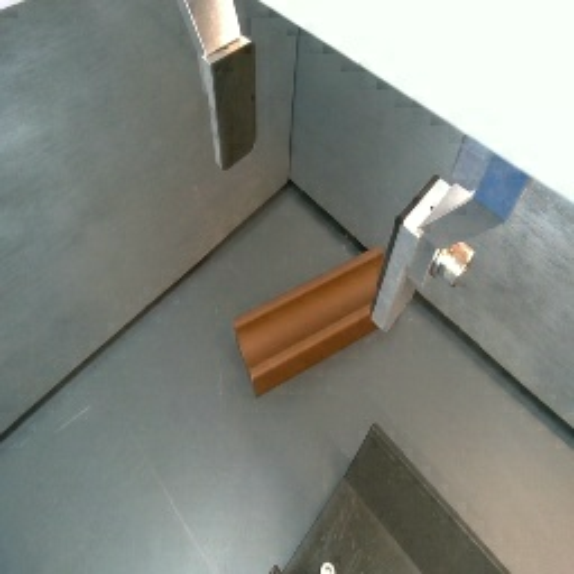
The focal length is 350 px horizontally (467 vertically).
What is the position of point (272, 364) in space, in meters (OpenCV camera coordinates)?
(-0.006, 0.045, 0.281)

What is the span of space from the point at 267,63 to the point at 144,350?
262mm

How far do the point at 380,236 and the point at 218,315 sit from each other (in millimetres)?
170

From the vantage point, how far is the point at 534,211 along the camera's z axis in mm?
289

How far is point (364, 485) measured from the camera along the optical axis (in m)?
0.25

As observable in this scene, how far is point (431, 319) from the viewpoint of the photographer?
0.33m

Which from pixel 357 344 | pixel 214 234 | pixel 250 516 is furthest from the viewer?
pixel 214 234

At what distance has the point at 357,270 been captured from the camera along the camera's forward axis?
32.7 centimetres

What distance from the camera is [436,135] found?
32.7cm

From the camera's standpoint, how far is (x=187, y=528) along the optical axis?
0.835ft

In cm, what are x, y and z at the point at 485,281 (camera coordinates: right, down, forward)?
(18.0, -0.5, 30.6)

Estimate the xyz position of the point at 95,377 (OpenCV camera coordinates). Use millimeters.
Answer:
(-163, 58, 307)

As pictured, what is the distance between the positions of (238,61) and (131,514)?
0.25 metres

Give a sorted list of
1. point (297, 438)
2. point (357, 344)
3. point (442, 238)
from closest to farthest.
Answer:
point (442, 238) → point (297, 438) → point (357, 344)

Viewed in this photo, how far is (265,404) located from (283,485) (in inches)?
2.01

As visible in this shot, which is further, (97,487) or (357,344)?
(357,344)

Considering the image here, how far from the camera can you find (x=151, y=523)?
0.26 m

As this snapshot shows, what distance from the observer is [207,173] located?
356mm

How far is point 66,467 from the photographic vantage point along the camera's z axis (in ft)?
0.90

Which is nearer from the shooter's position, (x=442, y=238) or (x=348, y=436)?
(x=442, y=238)

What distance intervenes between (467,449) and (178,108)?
34.1 centimetres

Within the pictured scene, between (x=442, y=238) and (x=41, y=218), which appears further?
(x=41, y=218)
